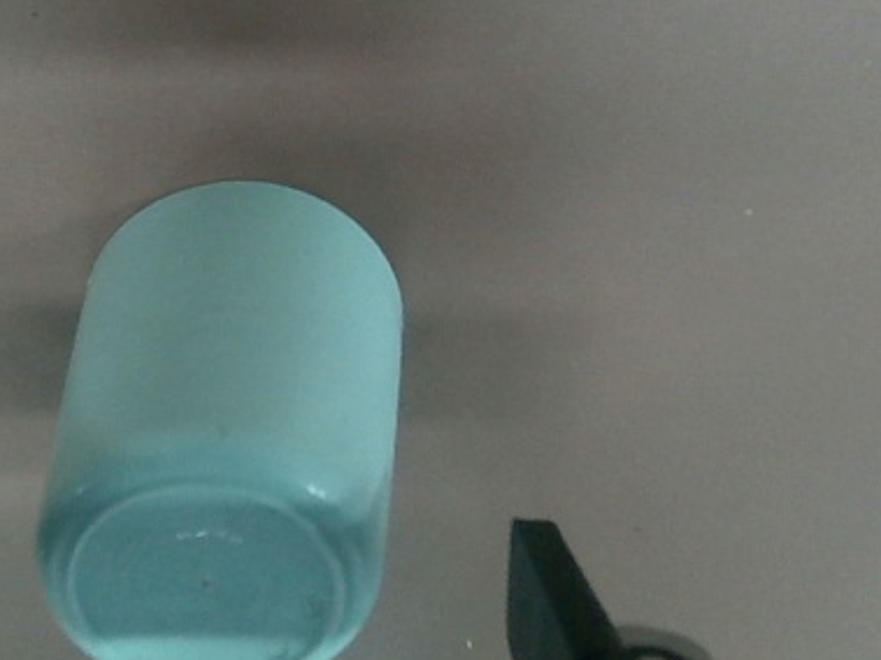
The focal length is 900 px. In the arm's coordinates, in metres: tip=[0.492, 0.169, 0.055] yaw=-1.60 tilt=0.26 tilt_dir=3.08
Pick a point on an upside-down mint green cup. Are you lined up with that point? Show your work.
Upside-down mint green cup: pixel (224, 468)
Going straight down, the gripper lands at: (253, 540)
Error right in the picture ≈ -0.002 m
Error up in the picture ≈ 0.035 m
Picture right, in the arm's axes = (cos(yaw), sin(yaw)) = (cos(-1.60), sin(-1.60)) = (-0.029, -1.000)
Picture up, in the arm's axes = (-sin(yaw), cos(yaw)) = (1.000, -0.029)
Move = error right × picture right + error up × picture up = -0.002 × (-0.029, -1.000) + 0.035 × (1.000, -0.029) = (0.035, 0.001) m
Goal = tip + move = (0.492, 0.169) + (0.035, 0.001) = (0.527, 0.170) m
Distance to move = √(0.035² + 0.001²) = 0.035 m
Lined up (within 0.02 m)? 0.035 ≥ 0.02, so no
